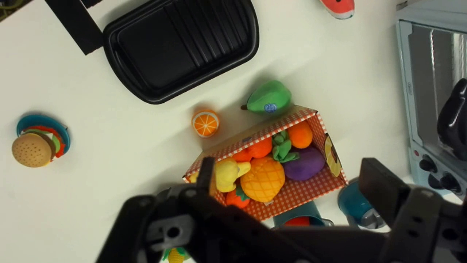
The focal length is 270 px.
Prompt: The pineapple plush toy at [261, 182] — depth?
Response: about 51.9 cm

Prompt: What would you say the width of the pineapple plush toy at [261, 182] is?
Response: about 7.1 cm

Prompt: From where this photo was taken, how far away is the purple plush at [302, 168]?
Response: about 52.7 cm

